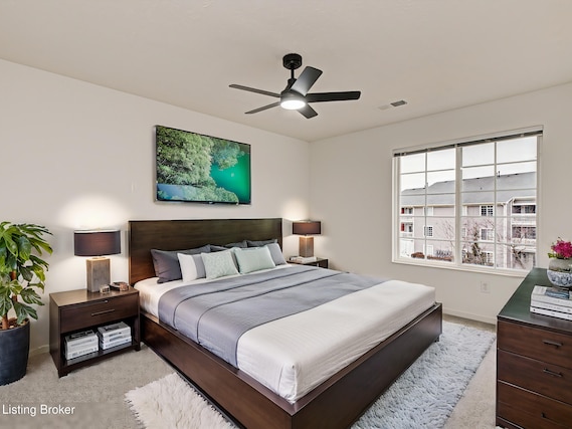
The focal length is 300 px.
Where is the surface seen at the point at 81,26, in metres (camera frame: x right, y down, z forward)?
(-1.50, -1.38, 2.21)

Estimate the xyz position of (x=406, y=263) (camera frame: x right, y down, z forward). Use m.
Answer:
(1.77, 0.73, 4.47)

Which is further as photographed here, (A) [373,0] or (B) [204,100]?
(B) [204,100]

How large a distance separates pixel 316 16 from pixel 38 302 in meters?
3.12

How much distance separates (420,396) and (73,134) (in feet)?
12.9

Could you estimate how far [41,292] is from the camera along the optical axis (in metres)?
2.90

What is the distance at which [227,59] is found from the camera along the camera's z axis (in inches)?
105

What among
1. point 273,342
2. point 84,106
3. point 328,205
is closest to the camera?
point 273,342

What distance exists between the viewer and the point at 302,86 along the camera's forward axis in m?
2.38

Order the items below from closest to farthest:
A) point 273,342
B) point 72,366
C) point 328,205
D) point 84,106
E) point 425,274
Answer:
1. point 273,342
2. point 72,366
3. point 84,106
4. point 425,274
5. point 328,205

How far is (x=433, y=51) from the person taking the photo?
8.43 ft

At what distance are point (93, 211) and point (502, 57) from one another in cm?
420

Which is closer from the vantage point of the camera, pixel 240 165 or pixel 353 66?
pixel 353 66

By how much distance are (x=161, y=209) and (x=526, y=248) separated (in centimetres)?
440

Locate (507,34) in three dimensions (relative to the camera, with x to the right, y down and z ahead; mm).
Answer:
(1691, -1376, 2334)

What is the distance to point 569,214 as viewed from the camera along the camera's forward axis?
10.6 ft

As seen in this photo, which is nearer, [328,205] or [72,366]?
[72,366]

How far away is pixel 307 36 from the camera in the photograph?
2328 mm

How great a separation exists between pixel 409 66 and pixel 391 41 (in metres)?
0.52

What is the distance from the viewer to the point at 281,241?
5183 millimetres

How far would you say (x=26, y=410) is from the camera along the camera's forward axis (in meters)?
2.08

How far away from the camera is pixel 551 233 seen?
132 inches

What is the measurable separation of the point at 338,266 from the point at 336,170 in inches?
66.6
